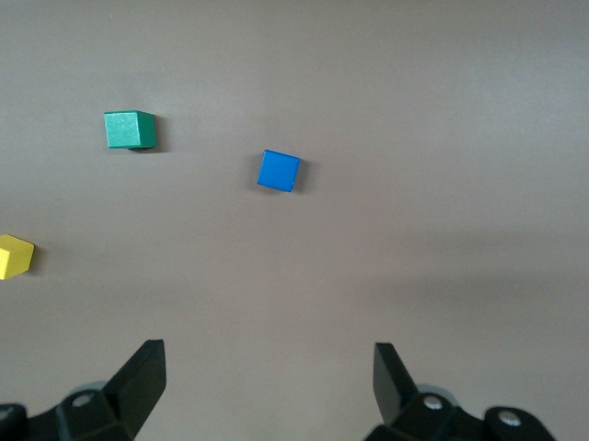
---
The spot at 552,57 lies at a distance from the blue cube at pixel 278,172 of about 418 mm.
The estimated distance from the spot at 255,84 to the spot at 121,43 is 209 mm.
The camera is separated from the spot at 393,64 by 509 mm.
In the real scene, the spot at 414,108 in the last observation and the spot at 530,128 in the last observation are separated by 171 mm, point to point.
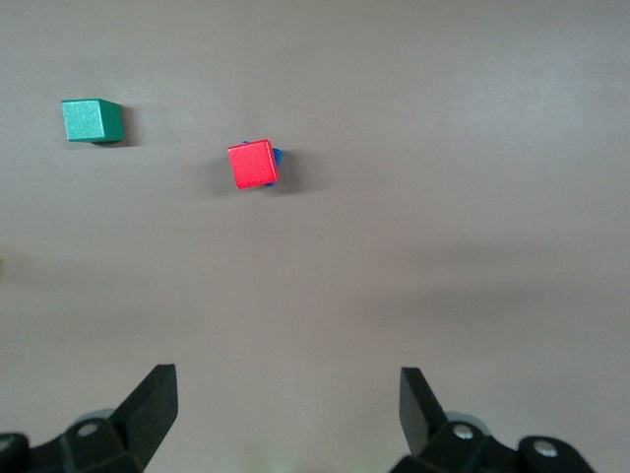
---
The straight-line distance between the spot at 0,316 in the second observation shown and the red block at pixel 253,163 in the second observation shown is 476 mm.
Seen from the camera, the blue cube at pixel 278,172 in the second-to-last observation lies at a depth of 479 mm.
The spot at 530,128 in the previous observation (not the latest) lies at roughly 514 mm from the camera.
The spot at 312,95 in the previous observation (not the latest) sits 522 mm from the camera.
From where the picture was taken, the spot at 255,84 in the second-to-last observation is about 523 mm away.
